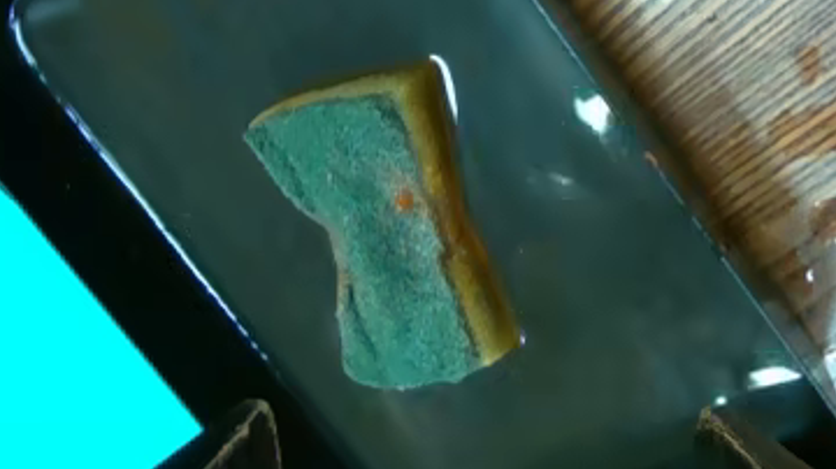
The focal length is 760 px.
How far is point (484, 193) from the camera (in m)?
0.230
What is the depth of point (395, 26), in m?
0.220
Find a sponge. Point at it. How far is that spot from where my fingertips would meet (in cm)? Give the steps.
Where the fingertips would meet: pixel (479, 445), depth ≈ 9.5 cm
Sponge: pixel (351, 145), depth ≈ 21.2 cm
Ahead = object depth - fingertip depth = 21.2 - 9.5 = 11.7 cm
Right of the fingertips ≈ -3.6 cm
Down from the fingertips ≈ -4.2 cm
Distance = √(ahead² + right² + down²) = √(11.7² + (-3.6)² + (-4.2)²) = 12.9 cm
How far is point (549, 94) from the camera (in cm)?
21.2
